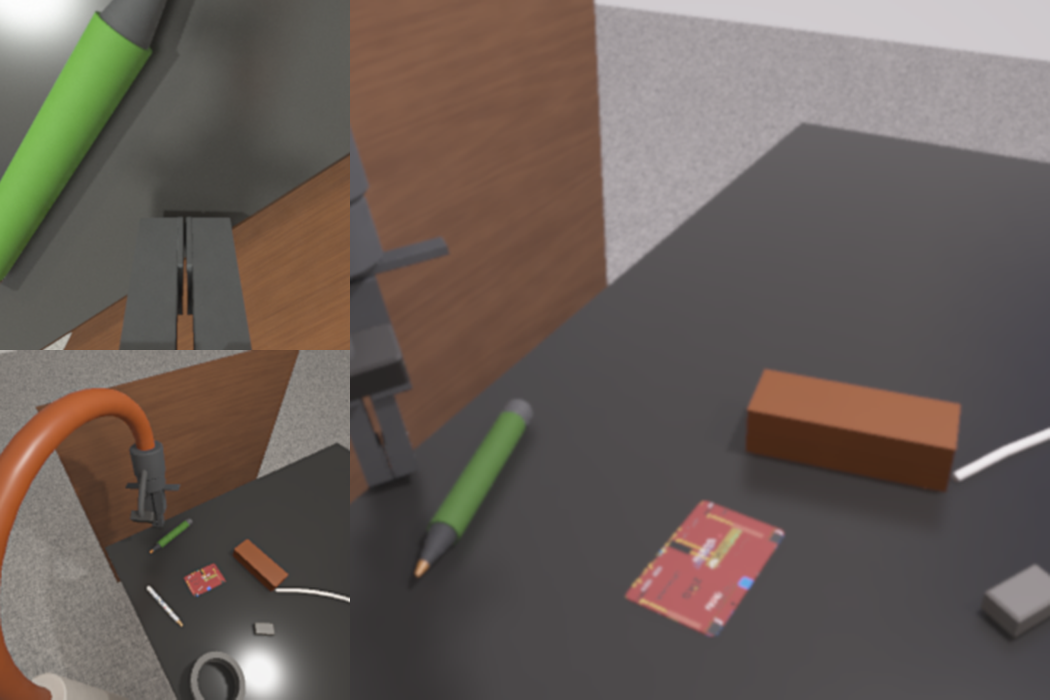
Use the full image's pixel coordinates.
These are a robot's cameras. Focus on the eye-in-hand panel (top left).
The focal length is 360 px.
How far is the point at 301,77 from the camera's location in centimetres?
10.9

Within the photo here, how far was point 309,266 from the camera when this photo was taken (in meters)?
0.56

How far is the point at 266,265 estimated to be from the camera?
0.64m

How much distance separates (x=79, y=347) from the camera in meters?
0.91

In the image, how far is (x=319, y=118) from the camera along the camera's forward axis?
0.11 meters

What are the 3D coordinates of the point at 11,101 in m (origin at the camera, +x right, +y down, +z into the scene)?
(-0.055, -0.025, 0.124)

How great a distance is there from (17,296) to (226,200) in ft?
0.33

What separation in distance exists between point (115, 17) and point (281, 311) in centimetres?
52.1

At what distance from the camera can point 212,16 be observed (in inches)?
4.18

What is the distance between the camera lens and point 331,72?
0.11m

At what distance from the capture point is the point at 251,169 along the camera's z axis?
0.398 ft

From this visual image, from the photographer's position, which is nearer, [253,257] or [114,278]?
[114,278]

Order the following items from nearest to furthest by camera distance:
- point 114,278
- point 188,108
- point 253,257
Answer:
point 188,108 < point 114,278 < point 253,257

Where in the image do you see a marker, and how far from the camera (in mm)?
[59, 139], 106 mm

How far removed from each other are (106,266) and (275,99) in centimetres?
9.0

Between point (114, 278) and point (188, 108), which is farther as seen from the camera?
point (114, 278)

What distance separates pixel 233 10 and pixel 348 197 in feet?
2.00

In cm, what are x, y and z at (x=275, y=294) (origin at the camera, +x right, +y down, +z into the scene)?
(15.8, 18.9, 56.1)
